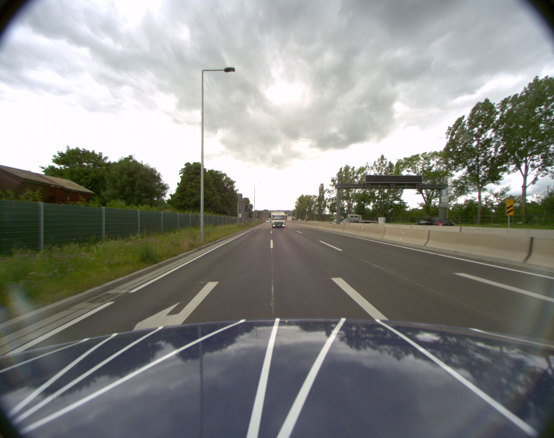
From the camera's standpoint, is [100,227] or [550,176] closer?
[100,227]

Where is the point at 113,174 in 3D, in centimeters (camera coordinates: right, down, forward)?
(-1844, -519, 2179)

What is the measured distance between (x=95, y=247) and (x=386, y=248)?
13.9 metres

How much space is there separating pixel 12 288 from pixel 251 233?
20.8 m

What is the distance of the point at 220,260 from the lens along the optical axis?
8.39 m

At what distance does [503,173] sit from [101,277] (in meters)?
40.1

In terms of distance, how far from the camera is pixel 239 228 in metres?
29.8

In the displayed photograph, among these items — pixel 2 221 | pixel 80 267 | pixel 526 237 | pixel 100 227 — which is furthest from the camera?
pixel 100 227

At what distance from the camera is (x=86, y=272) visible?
5.43m

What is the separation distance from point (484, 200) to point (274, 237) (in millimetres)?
35878

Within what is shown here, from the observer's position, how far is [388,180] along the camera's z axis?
81.1 ft

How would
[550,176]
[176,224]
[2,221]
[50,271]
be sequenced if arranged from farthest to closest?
[550,176] → [176,224] → [2,221] → [50,271]

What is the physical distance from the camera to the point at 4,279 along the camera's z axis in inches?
152

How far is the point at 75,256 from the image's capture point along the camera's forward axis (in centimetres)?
615

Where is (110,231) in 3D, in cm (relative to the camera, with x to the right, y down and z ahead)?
(-856, 52, 994)

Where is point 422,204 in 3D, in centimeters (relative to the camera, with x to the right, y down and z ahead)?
(2899, -325, 3894)

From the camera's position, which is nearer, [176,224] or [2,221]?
[2,221]

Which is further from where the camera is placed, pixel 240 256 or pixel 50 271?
pixel 240 256

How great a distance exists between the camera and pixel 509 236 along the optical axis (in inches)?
326

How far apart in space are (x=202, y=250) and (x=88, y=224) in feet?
16.3

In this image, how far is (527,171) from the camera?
22.9 metres

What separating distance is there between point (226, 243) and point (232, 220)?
2505cm

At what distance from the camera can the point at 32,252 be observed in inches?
266
